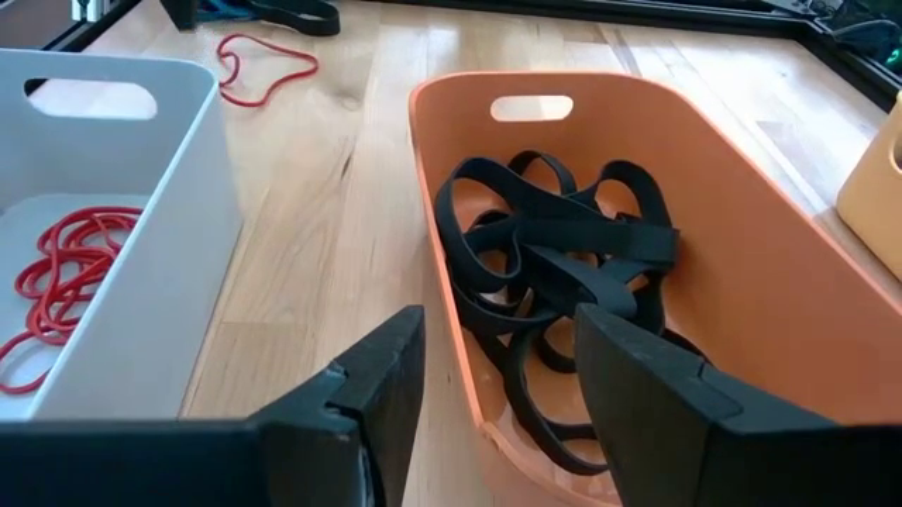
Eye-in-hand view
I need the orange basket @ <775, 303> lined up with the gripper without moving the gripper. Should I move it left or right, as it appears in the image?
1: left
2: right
1

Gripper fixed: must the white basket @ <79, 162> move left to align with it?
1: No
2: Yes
1

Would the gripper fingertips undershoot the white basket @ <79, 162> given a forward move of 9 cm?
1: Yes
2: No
1

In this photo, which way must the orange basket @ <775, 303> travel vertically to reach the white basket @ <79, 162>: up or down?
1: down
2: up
2

